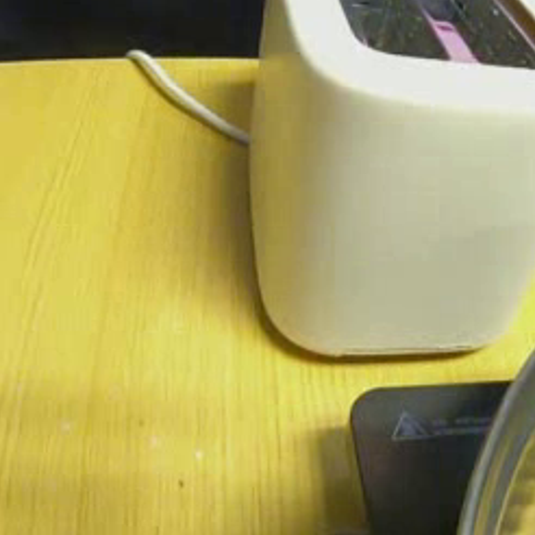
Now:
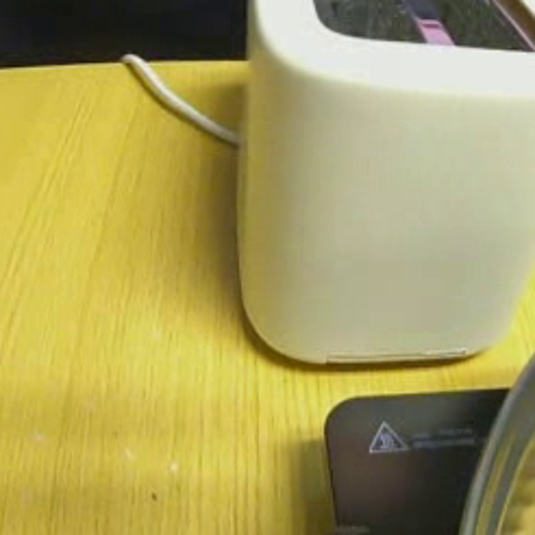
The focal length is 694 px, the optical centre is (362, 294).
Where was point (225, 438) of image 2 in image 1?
[246, 428]
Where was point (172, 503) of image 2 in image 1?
[199, 491]
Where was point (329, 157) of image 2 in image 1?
[351, 162]
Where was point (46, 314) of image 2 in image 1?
[66, 307]
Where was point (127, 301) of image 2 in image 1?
[145, 294]
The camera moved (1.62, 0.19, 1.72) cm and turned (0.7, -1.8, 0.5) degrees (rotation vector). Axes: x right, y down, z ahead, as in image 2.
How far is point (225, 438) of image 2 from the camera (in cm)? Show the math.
Same point in image 1: (246, 428)
Lens distortion: too large to triangulate
Estimated depth ≈ 28.3 cm
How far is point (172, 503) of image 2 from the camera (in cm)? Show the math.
Same point in image 1: (199, 491)
Lens distortion: too large to triangulate
Estimated depth ≈ 25.6 cm
